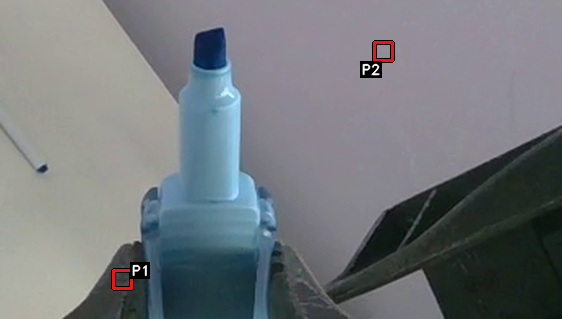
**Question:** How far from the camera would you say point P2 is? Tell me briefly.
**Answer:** I'd estimate 77.7 centimeters.

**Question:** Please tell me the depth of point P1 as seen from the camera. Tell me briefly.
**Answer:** The camera is 11.9 centimeters from point P1.

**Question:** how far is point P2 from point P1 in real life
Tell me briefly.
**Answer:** Around 68.6 centimeters, point to point.

